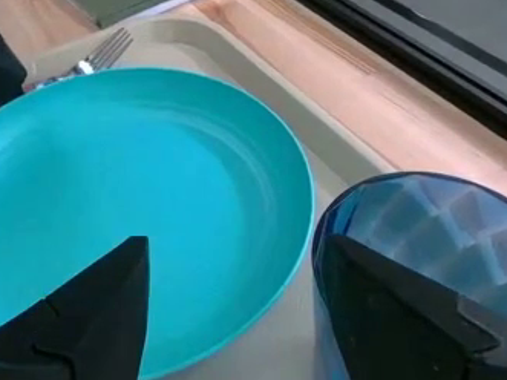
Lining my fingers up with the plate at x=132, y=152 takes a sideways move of six centimetres to the left.
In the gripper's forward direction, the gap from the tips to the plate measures twenty-six centimetres.
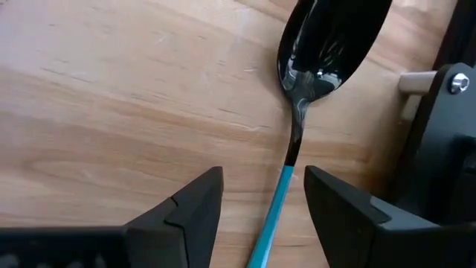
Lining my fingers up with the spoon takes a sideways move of three centimetres to the right.
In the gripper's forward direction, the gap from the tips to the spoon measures two centimetres.
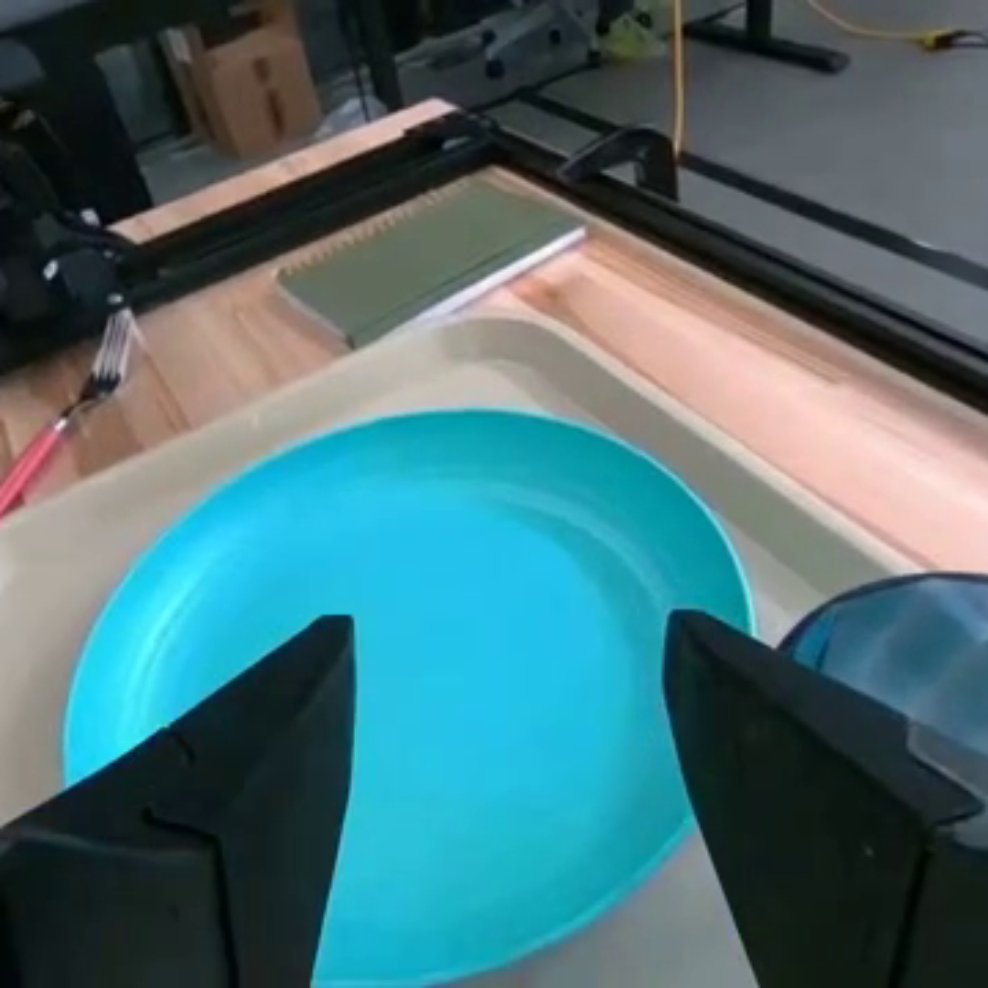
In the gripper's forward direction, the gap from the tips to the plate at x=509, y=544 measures twenty-six centimetres.
